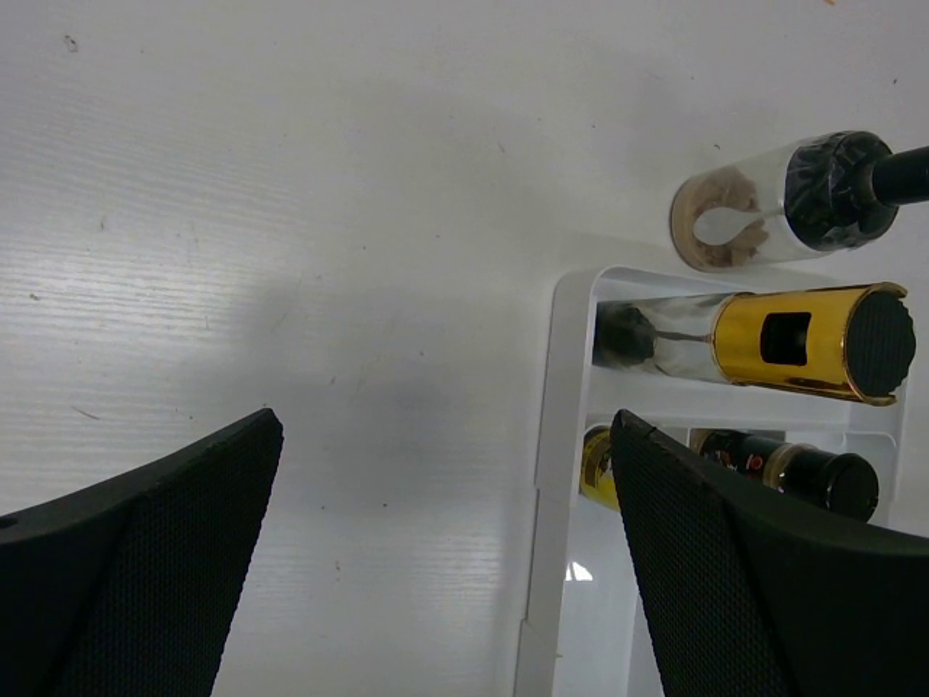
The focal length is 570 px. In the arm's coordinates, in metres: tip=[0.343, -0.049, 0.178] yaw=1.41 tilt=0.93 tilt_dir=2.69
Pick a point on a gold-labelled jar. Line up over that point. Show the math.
Gold-labelled jar: pixel (791, 341)
Where the gripper would land: (343, 382)
Error right in the image ≈ 0.140 m
Error up in the image ≈ 0.021 m
Image right, in the arm's axes = (cos(yaw), sin(yaw)) = (cos(1.41), sin(1.41)) = (0.160, 0.987)
Image up, in the arm's axes = (-sin(yaw), cos(yaw)) = (-0.987, 0.160)
Move = error right * image right + error up * image up = 0.140 * (0.160, 0.987) + 0.021 * (-0.987, 0.160) = (0.002, 0.142) m
Target = tip + move = (0.343, -0.049) + (0.002, 0.142) = (0.345, 0.093) m
Distance to move = sqrt(0.002^2 + 0.142^2) = 0.142 m
Lined up before the move (within 0.02 m)? 0.142 >= 0.02, so no
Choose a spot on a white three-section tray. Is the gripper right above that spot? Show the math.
White three-section tray: pixel (565, 437)
Where the gripper would land: (343, 382)
Error right in the image ≈ 0.119 m
Error up in the image ≈ -0.031 m
Image right, in the arm's axes = (cos(yaw), sin(yaw)) = (cos(1.41), sin(1.41)) = (0.160, 0.987)
Image up, in the arm's axes = (-sin(yaw), cos(yaw)) = (-0.987, 0.160)
Move = error right * image right + error up * image up = 0.119 * (0.160, 0.987) + (-0.031) * (-0.987, 0.160) = (0.050, 0.112) m
Target = tip + move = (0.343, -0.049) + (0.050, 0.112) = (0.393, 0.063) m
Distance to move = sqrt(0.050^2 + 0.112^2) = 0.123 m
Lined up (within 0.02 m)? 0.123 >= 0.02, so no
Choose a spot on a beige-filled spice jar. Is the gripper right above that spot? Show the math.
Beige-filled spice jar: pixel (741, 218)
Where the gripper would land: (343, 382)
Error right in the image ≈ 0.215 m
Error up in the image ≈ 0.093 m
Image right, in the arm's axes = (cos(yaw), sin(yaw)) = (cos(1.41), sin(1.41)) = (0.160, 0.987)
Image up, in the arm's axes = (-sin(yaw), cos(yaw)) = (-0.987, 0.160)
Move = error right * image right + error up * image up = 0.215 * (0.160, 0.987) + 0.093 * (-0.987, 0.160) = (-0.057, 0.227) m
Target = tip + move = (0.343, -0.049) + (-0.057, 0.227) = (0.286, 0.178) m
Distance to move = sqrt((-0.057)^2 + 0.227^2) = 0.234 m
Lined up (within 0.02 m)? 0.234 >= 0.02, so no
